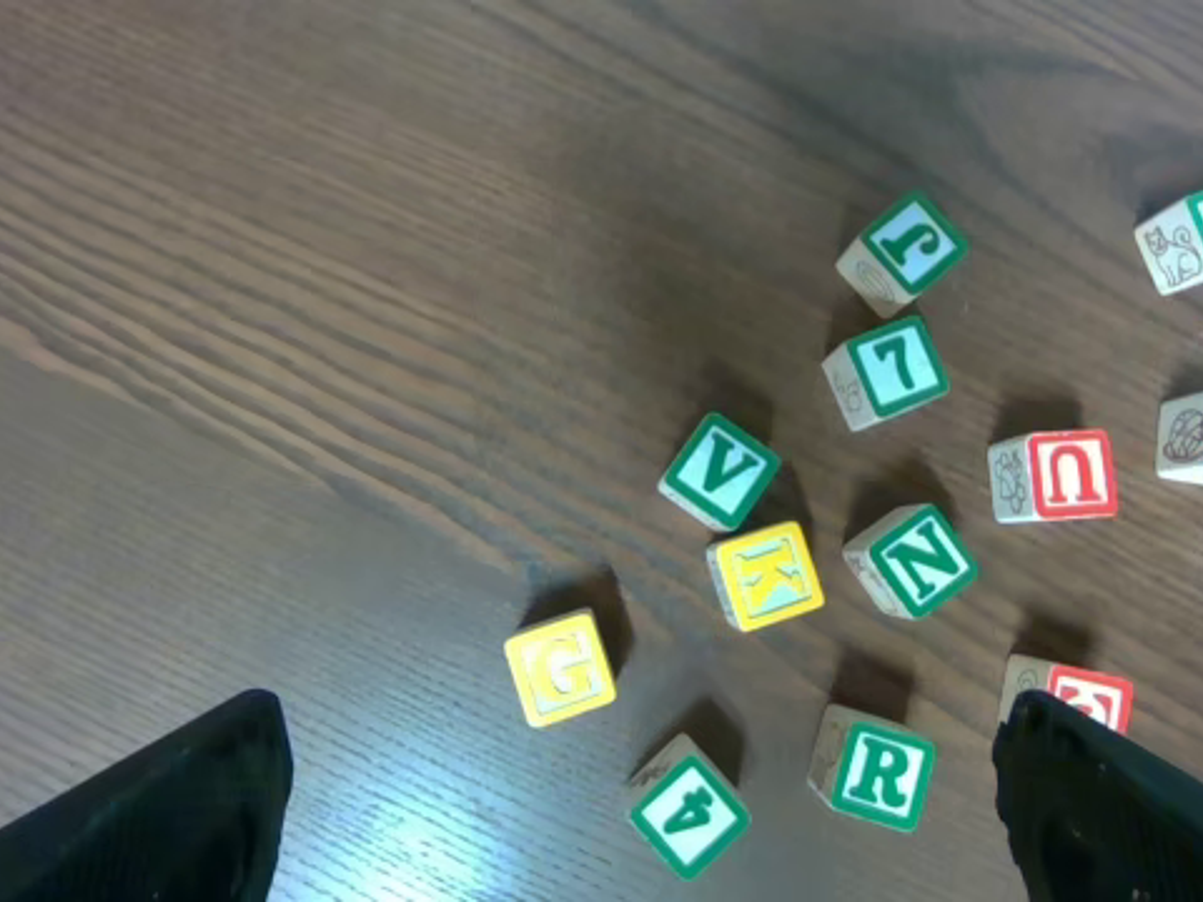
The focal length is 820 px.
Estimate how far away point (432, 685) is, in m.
0.292
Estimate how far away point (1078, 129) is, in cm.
33.1
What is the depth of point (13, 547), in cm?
29.1
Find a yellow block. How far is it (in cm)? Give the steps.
Location: (763, 567)
Opposite edges: (717, 592), (810, 561)
Span in pixels = sqrt((810 - 717)**2 + (592 - 561)**2) = 98 px
True span ~ 3.3 cm
Distance from the camera = focal length * true span / span in pixels = 820 * 3.3 / 98 = 27.6 cm
